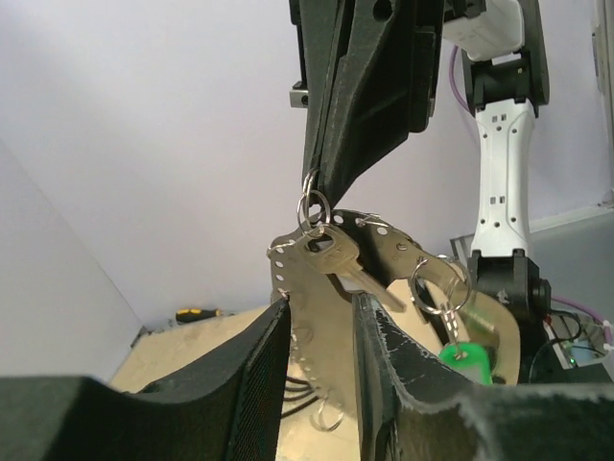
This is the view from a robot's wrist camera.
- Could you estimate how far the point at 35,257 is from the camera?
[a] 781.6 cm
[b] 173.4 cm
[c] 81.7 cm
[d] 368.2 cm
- [c] 81.7 cm
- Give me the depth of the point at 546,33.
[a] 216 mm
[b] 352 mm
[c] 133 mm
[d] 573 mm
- [d] 573 mm
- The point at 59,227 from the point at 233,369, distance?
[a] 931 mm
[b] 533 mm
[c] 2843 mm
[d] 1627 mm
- [a] 931 mm
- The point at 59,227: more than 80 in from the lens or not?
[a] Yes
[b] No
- [b] No
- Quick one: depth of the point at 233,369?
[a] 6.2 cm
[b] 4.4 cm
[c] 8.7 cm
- [c] 8.7 cm
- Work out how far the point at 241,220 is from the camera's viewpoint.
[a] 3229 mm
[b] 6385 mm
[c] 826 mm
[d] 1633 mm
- [c] 826 mm
